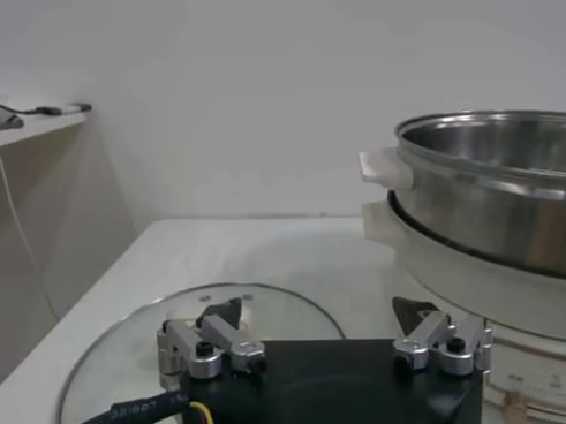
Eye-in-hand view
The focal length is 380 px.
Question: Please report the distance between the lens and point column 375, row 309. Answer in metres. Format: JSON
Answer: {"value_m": 0.467}

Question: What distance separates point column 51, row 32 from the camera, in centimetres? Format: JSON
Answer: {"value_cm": 64.7}

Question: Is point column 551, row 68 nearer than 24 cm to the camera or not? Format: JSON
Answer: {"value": false}

